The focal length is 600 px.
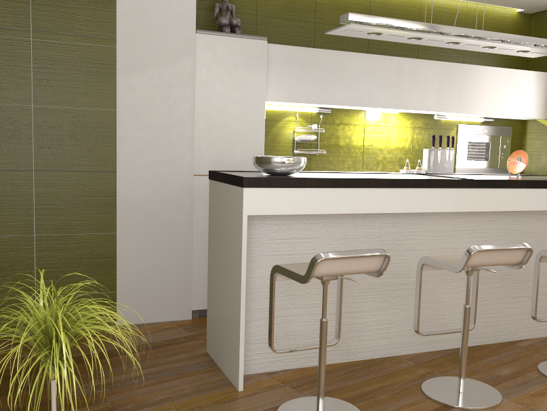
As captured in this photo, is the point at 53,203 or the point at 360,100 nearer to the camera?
the point at 53,203

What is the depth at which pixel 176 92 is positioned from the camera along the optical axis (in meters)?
4.24

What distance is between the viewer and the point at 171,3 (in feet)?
13.7

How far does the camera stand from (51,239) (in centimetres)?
404

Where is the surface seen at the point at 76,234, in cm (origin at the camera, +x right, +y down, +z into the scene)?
(-133, 19, 409)

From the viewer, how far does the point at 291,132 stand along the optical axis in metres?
5.09

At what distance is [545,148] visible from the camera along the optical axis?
18.8ft

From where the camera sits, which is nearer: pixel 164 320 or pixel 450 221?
pixel 450 221

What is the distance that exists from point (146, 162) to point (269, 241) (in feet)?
4.27

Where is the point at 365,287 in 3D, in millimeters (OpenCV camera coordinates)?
(557, 501, 3635)

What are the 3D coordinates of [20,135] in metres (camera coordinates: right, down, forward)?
(-1.61, -0.44, 3.90)

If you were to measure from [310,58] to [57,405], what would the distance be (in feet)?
10.1

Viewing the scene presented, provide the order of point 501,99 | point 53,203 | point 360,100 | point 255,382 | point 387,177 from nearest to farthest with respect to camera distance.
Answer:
point 255,382, point 387,177, point 53,203, point 360,100, point 501,99

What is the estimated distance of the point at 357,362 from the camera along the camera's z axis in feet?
11.9

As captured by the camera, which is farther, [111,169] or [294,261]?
[111,169]

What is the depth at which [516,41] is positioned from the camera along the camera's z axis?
3.95 m

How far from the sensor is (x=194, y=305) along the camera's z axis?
4.45 metres

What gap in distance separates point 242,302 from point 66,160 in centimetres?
170

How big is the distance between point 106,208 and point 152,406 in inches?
63.5

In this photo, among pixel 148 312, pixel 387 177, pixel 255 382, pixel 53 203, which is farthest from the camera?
pixel 148 312

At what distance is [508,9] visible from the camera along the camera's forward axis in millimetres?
5779

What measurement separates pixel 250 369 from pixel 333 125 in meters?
2.52

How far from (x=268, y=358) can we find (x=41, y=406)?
122 cm
